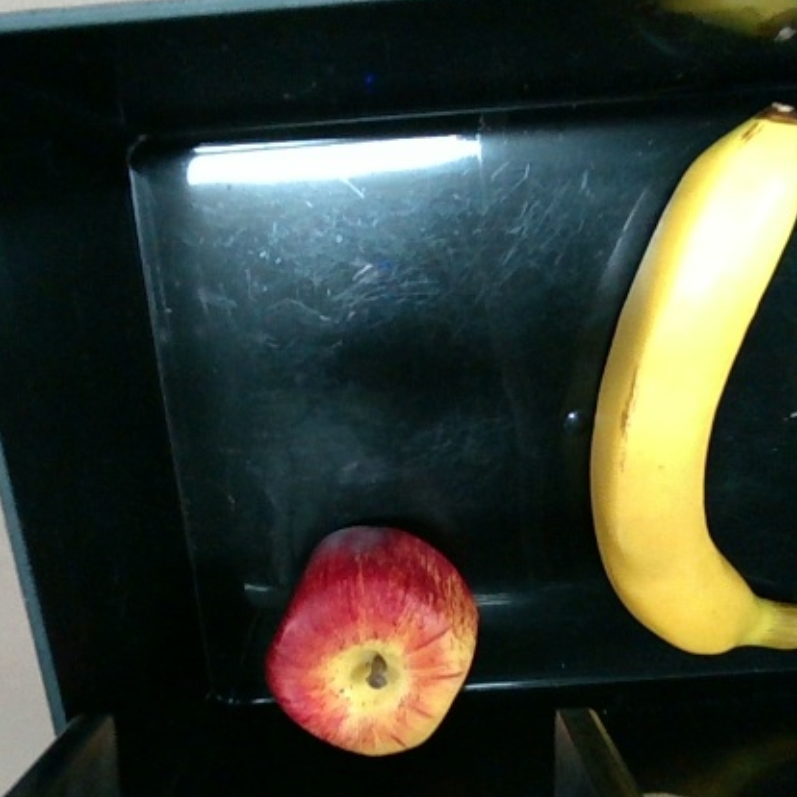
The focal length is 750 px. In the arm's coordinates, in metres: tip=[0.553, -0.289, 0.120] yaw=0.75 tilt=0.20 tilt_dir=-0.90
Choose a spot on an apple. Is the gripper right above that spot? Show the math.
Apple: pixel (370, 651)
Where the gripper would land: (356, 587)
Error right in the picture ≈ 0.004 m
Error up in the picture ≈ -0.023 m
Picture right, in the arm's axes = (cos(yaw), sin(yaw)) = (cos(0.75), sin(0.75)) = (0.732, 0.682)
Picture up, in the arm's axes = (-sin(yaw), cos(yaw)) = (-0.682, 0.732)
Move = error right × picture right + error up × picture up = 0.004 × (0.732, 0.682) + (-0.023) × (-0.682, 0.732) = (0.019, -0.014) m
Goal = tip + move = (0.553, -0.289) + (0.019, -0.014) = (0.572, -0.303) m
Distance to move = √(0.019² + (-0.014)²) = 0.024 m
Lined up (within 0.02 m)? 0.024 ≥ 0.02, so no
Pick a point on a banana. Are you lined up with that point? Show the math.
Banana: pixel (720, 235)
Where the gripper would land: (356, 587)
Error right in the picture ≈ 0.112 m
Error up in the picture ≈ 0.102 m
Picture right, in the arm's axes = (cos(yaw), sin(yaw)) = (cos(0.75), sin(0.75)) = (0.732, 0.682)
Picture up, in the arm's axes = (-sin(yaw), cos(yaw)) = (-0.682, 0.732)
Move = error right × picture right + error up × picture up = 0.112 × (0.732, 0.682) + 0.102 × (-0.682, 0.732) = (0.012, 0.151) m
Goal = tip + move = (0.553, -0.289) + (0.012, 0.151) = (0.565, -0.138) m
Distance to move = √(0.012² + 0.151²) = 0.151 m
Lined up (within 0.02 m)? 0.151 ≥ 0.02, so no
